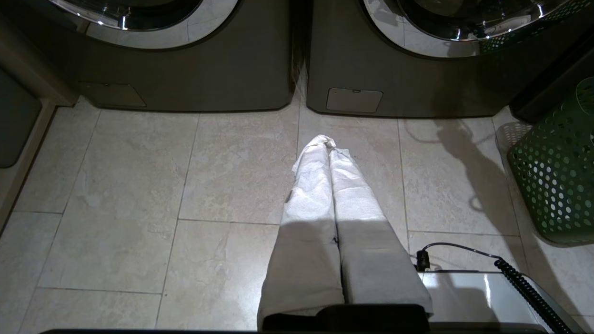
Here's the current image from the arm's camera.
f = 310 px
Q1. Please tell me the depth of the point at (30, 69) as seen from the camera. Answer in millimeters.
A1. Around 882 millimeters.

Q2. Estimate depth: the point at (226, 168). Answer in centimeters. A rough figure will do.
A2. Around 99 centimeters.

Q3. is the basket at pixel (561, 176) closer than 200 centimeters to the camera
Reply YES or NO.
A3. YES.

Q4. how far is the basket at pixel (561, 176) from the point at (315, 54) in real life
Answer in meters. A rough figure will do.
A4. Around 0.72 meters.

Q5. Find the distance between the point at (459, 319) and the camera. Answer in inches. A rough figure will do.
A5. Around 23 inches.

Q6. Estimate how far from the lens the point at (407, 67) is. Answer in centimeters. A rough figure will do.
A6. Around 83 centimeters.

